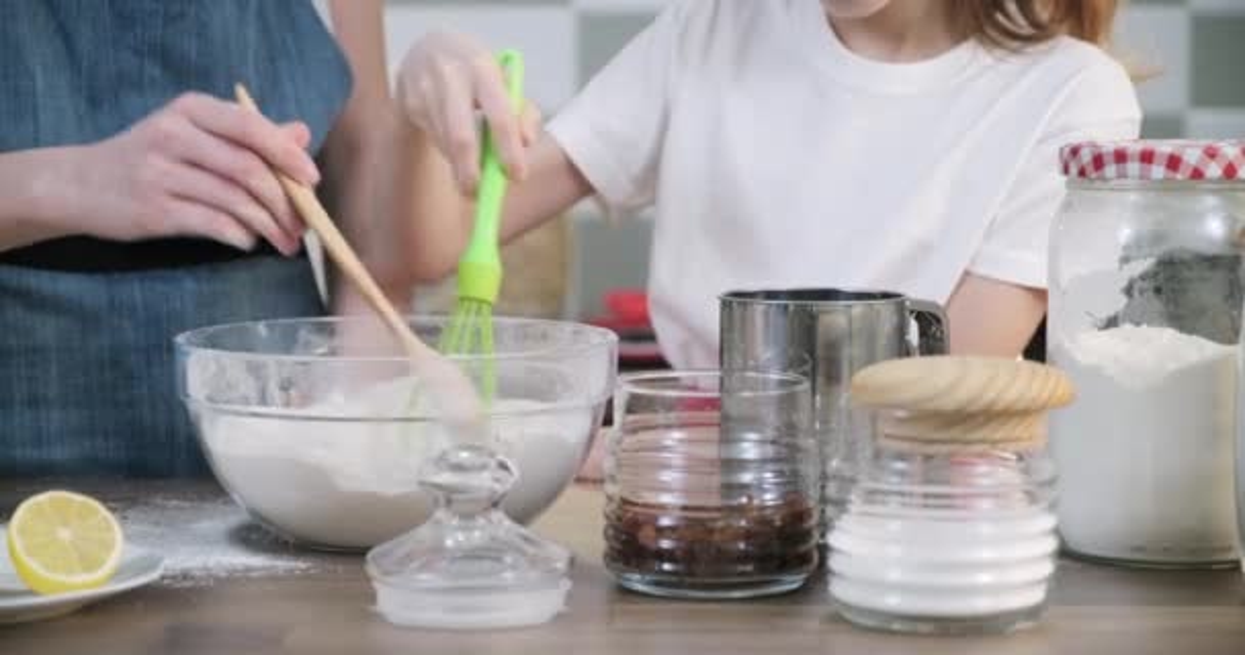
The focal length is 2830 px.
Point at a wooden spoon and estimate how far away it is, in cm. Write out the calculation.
Position in the image: (357, 273)
Endpoints: (234, 89), (471, 420)
Apparent span = sqrt((471 - 234)^2 + (420 - 89)^2) = 407 px
True span: about 22.7 cm
Depth = focal length * true span / apparent span = 2830 * 22.7 / 407 = 157.8 cm
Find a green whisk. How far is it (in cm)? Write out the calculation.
Position in the image: (484, 250)
Endpoints: (484, 398), (508, 50)
Apparent span = sqrt((508 - 484)^2 + (398 - 50)^2) = 349 px
True span: about 20.1 cm
Depth = focal length * true span / apparent span = 2830 * 20.1 / 349 = 163.0 cm
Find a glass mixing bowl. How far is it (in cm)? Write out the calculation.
Position in the image: (377, 420)
Endpoints: (197, 428), (603, 408)
Apparent span = sqrt((603 - 197)^2 + (428 - 408)^2) = 406 px
True span: about 23.1 cm
Depth = focal length * true span / apparent span = 2830 * 23.1 / 406 = 161.0 cm
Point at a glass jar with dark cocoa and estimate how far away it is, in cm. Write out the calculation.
Position in the image: (711, 484)
Endpoints: (707, 596), (715, 373)
Apparent span = sqrt((715 - 707)^2 + (596 - 373)^2) = 223 px
True span: about 11.9 cm
Depth = focal length * true span / apparent span = 2830 * 11.9 / 223 = 151.0 cm
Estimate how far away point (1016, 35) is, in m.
2.37
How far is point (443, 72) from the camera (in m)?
1.77
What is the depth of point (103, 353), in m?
2.16
